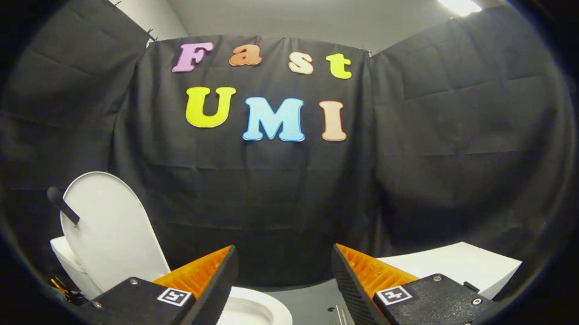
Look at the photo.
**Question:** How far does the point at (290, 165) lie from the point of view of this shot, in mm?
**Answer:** 1183 mm

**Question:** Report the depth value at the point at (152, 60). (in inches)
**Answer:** 42.7 in

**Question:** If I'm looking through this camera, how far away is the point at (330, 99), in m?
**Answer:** 1.295 m

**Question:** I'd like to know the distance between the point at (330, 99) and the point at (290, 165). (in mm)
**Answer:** 599 mm

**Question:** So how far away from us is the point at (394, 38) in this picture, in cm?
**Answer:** 154.1 cm

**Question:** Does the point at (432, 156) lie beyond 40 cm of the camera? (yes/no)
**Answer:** yes

